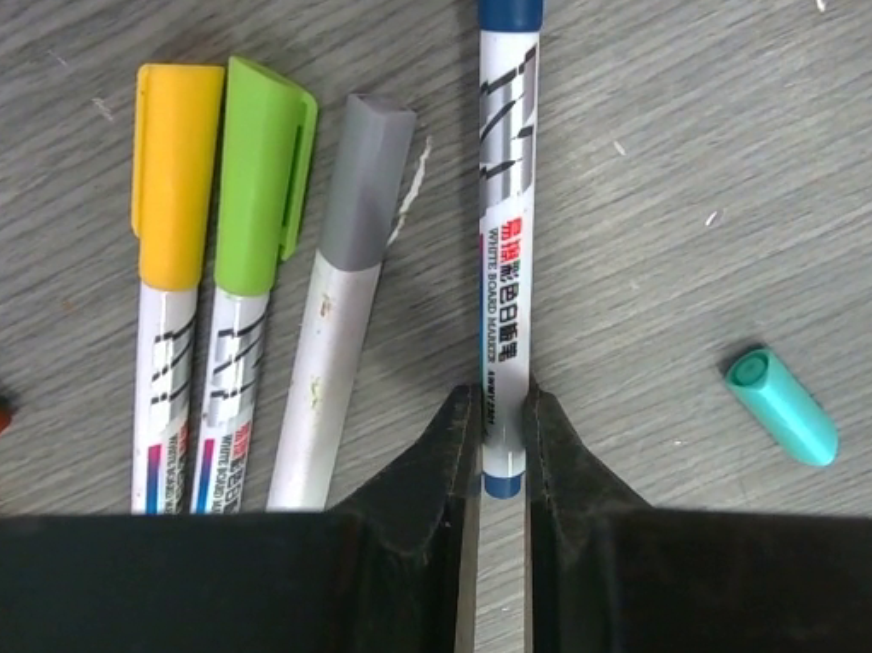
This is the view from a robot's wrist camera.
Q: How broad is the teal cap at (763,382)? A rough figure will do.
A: roughly 1 centimeter
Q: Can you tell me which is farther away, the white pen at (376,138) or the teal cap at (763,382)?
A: the teal cap
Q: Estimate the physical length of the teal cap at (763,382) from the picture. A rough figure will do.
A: roughly 3 centimeters
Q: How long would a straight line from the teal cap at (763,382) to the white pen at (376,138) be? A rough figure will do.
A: roughly 9 centimeters
